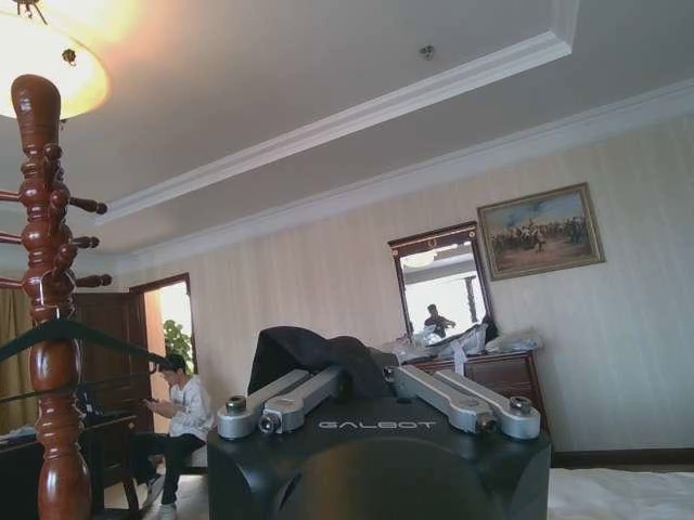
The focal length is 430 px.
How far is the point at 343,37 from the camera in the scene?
2.15 meters

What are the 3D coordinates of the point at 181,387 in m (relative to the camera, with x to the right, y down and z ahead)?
(-1.401, 1.090, 3.695)

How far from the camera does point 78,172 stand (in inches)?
123.42

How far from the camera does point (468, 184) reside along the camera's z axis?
138.40 inches

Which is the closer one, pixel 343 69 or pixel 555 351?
pixel 343 69

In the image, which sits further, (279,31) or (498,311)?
(498,311)

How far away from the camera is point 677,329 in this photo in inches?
111.72

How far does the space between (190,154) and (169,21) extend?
1.34m

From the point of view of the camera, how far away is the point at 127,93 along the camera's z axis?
2.32 metres

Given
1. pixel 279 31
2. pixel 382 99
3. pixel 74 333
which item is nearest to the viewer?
pixel 74 333

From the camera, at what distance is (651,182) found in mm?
2978

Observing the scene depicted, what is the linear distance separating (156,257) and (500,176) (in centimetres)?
384.7

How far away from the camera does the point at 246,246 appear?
4425 mm

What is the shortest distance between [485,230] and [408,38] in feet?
5.62

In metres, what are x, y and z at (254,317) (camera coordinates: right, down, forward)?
(-0.889, 0.559, 4.308)

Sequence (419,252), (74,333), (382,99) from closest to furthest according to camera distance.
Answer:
1. (74,333)
2. (382,99)
3. (419,252)

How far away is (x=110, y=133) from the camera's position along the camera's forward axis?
268.7cm

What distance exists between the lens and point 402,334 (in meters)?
3.63

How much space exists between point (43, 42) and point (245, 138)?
5.185 ft

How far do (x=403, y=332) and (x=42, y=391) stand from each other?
3.09 meters

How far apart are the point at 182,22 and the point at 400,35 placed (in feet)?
3.51

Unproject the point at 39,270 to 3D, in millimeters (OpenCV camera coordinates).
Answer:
(-593, 15, 825)
